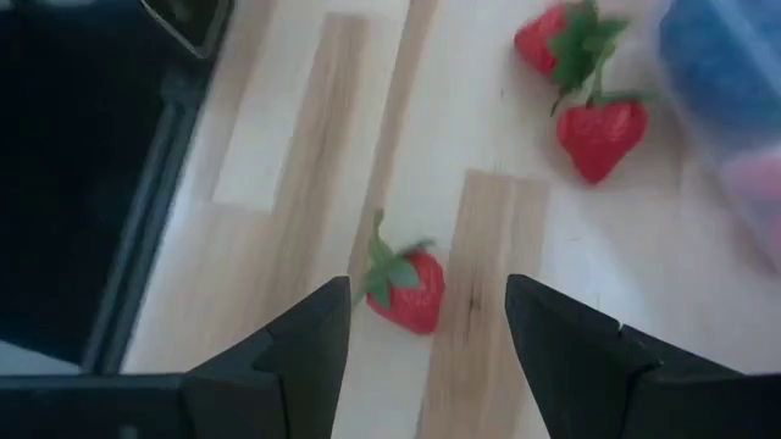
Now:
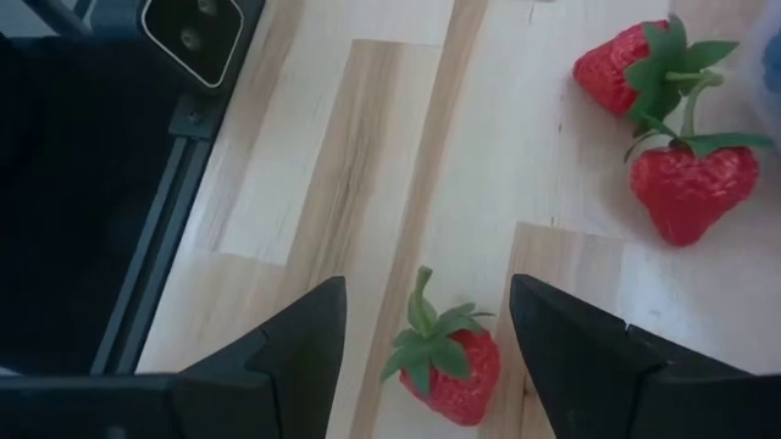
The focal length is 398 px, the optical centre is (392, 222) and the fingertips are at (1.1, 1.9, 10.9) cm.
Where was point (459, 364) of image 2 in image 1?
[411, 280]
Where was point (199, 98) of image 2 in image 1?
[186, 68]
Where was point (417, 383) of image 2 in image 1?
[380, 302]
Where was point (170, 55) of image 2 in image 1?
[162, 24]
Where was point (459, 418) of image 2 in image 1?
[414, 326]
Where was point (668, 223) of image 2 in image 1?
[583, 165]
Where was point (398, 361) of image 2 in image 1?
[365, 288]
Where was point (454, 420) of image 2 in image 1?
[411, 329]
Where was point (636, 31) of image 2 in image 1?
[558, 7]
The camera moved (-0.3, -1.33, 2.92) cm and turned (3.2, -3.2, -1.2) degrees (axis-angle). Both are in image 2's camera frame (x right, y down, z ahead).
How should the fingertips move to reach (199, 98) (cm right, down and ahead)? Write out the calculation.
Same point in image 1: (186, 68)
Lens distortion: small
Without the rotation = (186, 68) rotated by (-3.2, 3.2, 1.2) degrees = (220, 93)
Parallax in x = 220 - 199 = 21 px
Pixels from centre = 220 - 392 = -172 px
Depth = (focal length × move right - pixels from centre × move ahead) / parallax = (398 × (-0.3) - (-172) × 2.92) / 21 = (-119.4 - (-502.24)) / 21 = 382.84 / 21 = 18.2 cm
Right of the camera = (x - centre x) × depth / focal length = (199 - 392) × 18.2 / 398 = -8.8 cm
Down from the camera = (y - centre y) × depth / focal length = (98 - 222) × 18.2 / 398 = -5.7 cm
From the fingertips = (right, down, depth) - fingertips = (-8.8, -5.7, 18.2) - (1.1, 1.9, 10.9) = (-9.9, -7.6, 7.3) cm
Between the fingers? no
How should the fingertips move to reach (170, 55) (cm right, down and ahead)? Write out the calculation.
Same point in image 1: (162, 24)
Lens distortion: small
Without the rotation = (162, 24) rotated by (-3.2, 3.2, 1.2) degrees = (200, 52)
Parallax in x = 200 - 170 = 30 px
Pixels from centre = 200 - 392 = -192 px
Depth = (focal length × move right - pixels from centre × move ahead) / parallax = (398 × (-0.3) - (-192) × 2.92) / 30 = (-119.4 - (-560.64)) / 30 = 441.24 / 30 = 14.7 cm
Right of the camera ≈ -8.3 cm
Down from the camera ≈ -6.3 cm
From the fingertips = (right, down, depth) - fingertips = (-8.3, -6.3, 14.7) - (1.1, 1.9, 10.9) = (-9.4, -8.2, 3.8) cm
Between the fingers? no
